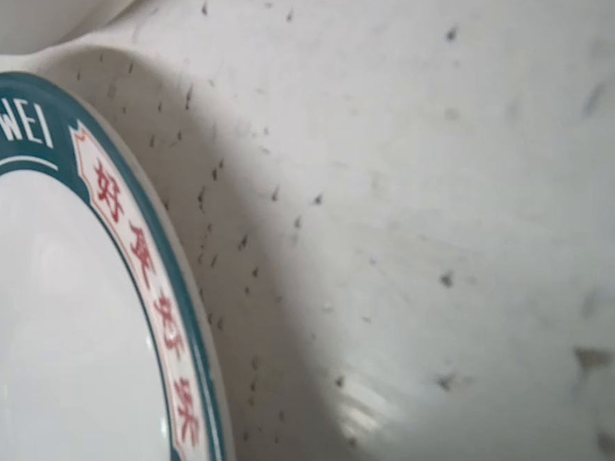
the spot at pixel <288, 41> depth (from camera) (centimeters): 8.3
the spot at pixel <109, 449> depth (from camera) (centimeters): 10.4
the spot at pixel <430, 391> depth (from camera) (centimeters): 7.5
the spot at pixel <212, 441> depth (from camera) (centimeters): 7.4
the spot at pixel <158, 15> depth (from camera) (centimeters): 10.0
